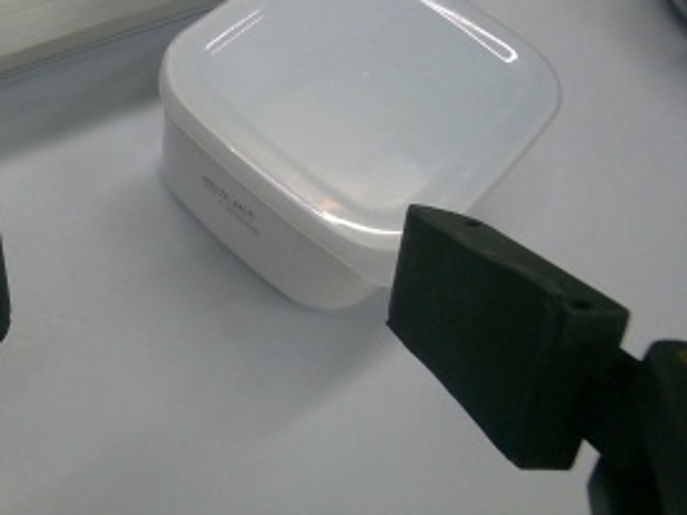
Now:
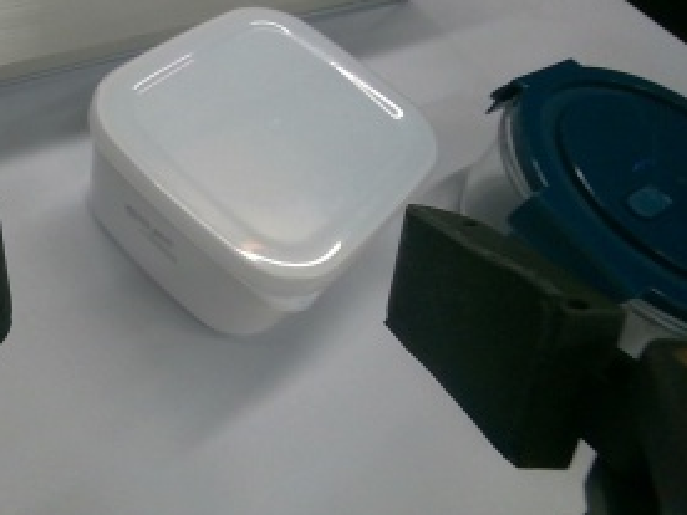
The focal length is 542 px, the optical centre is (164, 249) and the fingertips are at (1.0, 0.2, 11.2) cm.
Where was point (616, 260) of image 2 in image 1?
out of view
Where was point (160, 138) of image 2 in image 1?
[237, 100]
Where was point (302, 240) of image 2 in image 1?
[398, 204]
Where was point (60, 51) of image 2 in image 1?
[124, 13]
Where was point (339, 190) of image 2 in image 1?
[439, 147]
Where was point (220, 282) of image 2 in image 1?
[306, 254]
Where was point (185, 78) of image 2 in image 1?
[260, 33]
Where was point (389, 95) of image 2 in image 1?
[498, 34]
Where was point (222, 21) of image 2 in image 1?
out of view
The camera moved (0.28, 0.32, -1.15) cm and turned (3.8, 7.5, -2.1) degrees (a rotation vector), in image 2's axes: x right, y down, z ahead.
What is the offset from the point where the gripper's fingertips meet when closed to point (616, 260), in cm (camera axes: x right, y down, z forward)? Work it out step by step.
Match in image 1: out of view, so can't triangulate
Depth ~ 20.1 cm
Right of the camera = (x - centre x) * depth / focal length = (616 - 164) * 20.1 / 542 = 16.8 cm
Down from the camera = (y - centre y) * depth / focal length = (260 - 249) * 20.1 / 542 = 0.4 cm
Offset = (right, down, depth) - fingertips = (16.8, 0.4, 20.1) - (1.0, 0.2, 11.2) = (15.8, 0.2, 8.9) cm
Between the fingers? no
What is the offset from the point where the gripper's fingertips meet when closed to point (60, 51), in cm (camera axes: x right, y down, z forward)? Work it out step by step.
Match in image 1: (124, 13)
Lens distortion: small
Corrected for the turn = (124, 13) rotated by (-3.8, -7.5, 2.1) degrees = (62, 48)
Shift in y = 48 - 51 = -3 px, too small to triangulate
Depth ~ 27.9 cm
Right of the camera = (x - centre x) * depth / focal length = (60 - 164) * 27.9 / 542 = -5.4 cm
Down from the camera = (y - centre y) * depth / focal length = (51 - 249) * 27.9 / 542 = -10.2 cm
Offset = (right, down, depth) - fingertips = (-5.4, -10.2, 27.9) - (1.0, 0.2, 11.2) = (-6.4, -10.4, 16.7) cm
Between the fingers? no
